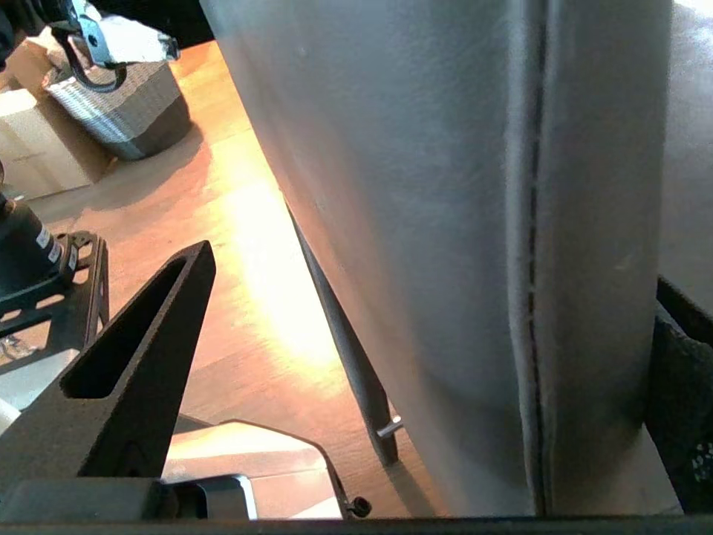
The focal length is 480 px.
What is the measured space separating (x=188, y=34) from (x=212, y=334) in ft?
2.827

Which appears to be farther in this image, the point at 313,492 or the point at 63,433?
the point at 313,492

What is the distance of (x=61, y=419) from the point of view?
0.242 ft

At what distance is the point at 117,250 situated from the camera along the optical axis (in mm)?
1415

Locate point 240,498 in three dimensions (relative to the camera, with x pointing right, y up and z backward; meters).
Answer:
(-0.139, -0.277, -0.569)

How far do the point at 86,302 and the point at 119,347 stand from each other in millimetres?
486

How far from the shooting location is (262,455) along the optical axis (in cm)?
60.4

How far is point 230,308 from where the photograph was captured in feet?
3.676

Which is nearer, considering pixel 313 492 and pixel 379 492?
pixel 313 492

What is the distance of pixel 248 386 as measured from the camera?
94.8 centimetres

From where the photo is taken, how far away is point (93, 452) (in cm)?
6.9

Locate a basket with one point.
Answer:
(116, 104)

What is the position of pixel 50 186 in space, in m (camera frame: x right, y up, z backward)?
(-1.036, 0.275, -1.618)

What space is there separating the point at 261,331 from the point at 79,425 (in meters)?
0.992

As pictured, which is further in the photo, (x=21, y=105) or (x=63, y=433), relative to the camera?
(x=21, y=105)

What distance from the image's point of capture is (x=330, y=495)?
54.7 centimetres

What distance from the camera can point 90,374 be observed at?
87 mm

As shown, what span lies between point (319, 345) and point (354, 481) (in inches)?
11.40
